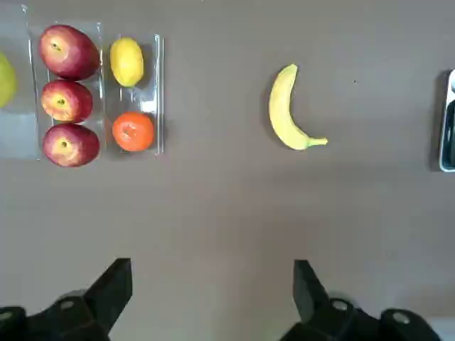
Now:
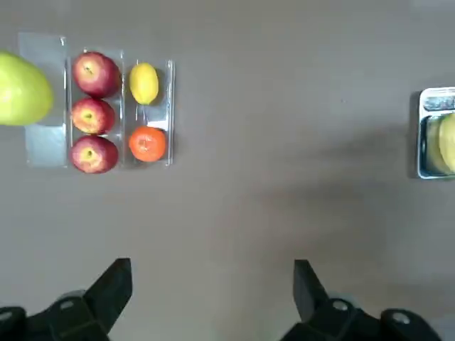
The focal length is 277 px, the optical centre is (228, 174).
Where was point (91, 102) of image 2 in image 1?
[62, 85]
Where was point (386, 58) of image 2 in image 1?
[411, 31]
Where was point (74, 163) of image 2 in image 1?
[47, 155]
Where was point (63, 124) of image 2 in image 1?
[33, 110]
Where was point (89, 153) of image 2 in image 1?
[64, 144]
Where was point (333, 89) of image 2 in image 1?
[345, 68]
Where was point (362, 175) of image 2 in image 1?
[375, 168]
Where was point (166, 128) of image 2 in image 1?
[155, 113]
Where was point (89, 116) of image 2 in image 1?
[61, 101]
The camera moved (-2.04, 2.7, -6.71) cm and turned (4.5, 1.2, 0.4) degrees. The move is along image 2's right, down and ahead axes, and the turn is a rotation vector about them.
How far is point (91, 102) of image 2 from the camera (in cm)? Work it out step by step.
Same point in image 1: (62, 85)
Lens distortion: small
Without the rotation = (62, 85) rotated by (-4.5, -1.2, -0.4) degrees = (57, 109)
Shift in x = 57 - 91 = -34 px
Pixels from centre = 57 - 228 = -171 px
Depth = (focal length * move right - pixels from centre * move ahead) / shift = (277 * (-2.04) - (-171) * (-6.71)) / (-34) = (-565.08 - 1147.41) / (-34) = -1712.49 / (-34) = 50.4 cm
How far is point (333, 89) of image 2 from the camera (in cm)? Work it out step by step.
Same point in image 1: (345, 68)
Lens distortion: small
Without the rotation = (345, 68) rotated by (-4.5, -1.2, -0.4) degrees = (335, 92)
Shift in y = 92 - 89 = 3 px, too small to triangulate
Estimated depth ≈ 62.9 cm
